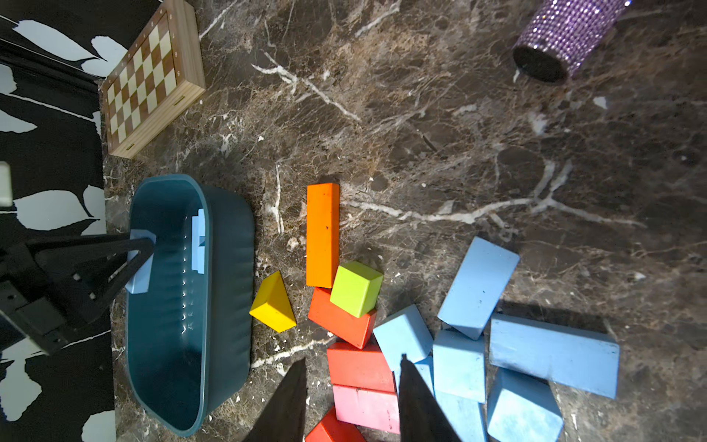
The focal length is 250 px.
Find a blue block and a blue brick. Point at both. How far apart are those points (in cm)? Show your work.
Blue block: pixel (489, 263), depth ≈ 16.3 cm
Blue brick: pixel (460, 370), depth ≈ 15.8 cm
Difference in the image plane ≈ 6.7 cm
Depth difference = 16.3 − 15.8 = 0.5 cm
Straight-line distance = √(difference in the image plane² + depth difference²) = √(6.7² + 0.5²) = 6.7 cm
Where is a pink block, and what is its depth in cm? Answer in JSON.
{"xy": [364, 407], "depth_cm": 20.5}
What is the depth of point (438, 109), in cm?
19.2
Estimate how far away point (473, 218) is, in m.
0.18
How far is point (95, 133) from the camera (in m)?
0.55
